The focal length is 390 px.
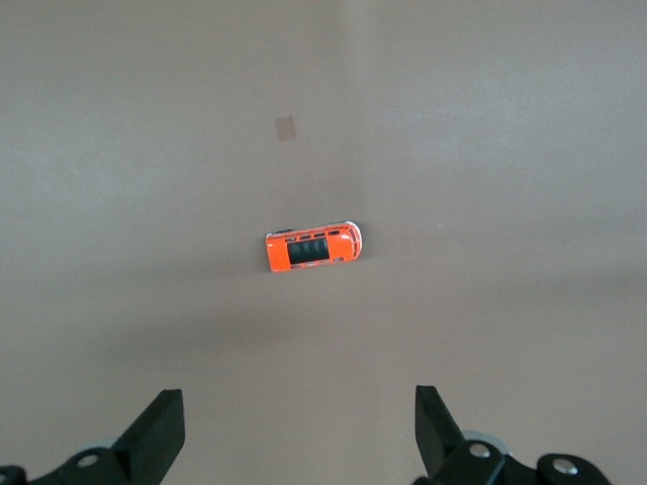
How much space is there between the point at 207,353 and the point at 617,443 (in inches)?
24.35

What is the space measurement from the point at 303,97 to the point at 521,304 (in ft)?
1.342

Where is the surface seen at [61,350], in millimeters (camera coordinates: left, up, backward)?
(387, -150, -566)

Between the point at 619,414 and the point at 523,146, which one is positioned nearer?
the point at 523,146

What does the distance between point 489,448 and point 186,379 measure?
0.547 meters

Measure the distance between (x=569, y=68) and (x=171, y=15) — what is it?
0.509 m

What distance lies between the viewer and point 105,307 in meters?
0.554

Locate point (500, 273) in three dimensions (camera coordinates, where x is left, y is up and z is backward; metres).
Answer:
(-0.240, -0.036, -0.538)

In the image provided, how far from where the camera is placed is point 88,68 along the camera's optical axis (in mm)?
501

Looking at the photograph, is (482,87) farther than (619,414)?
No

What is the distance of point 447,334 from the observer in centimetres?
55.4

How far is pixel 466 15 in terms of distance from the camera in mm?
485

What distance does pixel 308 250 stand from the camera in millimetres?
487

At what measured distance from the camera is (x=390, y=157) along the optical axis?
51.5 centimetres

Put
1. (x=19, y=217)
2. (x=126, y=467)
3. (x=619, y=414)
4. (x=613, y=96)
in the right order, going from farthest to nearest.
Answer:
1. (x=619, y=414)
2. (x=19, y=217)
3. (x=613, y=96)
4. (x=126, y=467)

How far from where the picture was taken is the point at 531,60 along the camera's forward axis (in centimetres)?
49.2

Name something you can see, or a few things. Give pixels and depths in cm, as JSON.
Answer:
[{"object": "bus", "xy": [313, 248], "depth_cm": 48.7}]

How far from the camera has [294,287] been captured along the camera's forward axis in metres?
0.547
